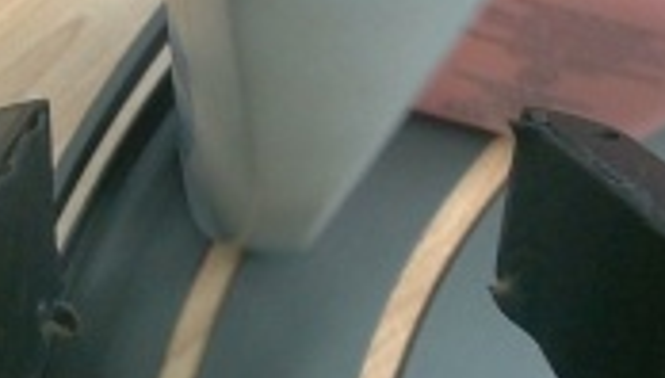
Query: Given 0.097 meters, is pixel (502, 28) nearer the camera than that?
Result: no
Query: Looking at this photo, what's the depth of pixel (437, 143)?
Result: around 0.196 meters
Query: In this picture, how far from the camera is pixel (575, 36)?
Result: around 0.138 meters
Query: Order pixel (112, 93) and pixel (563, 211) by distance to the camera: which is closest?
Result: pixel (563, 211)
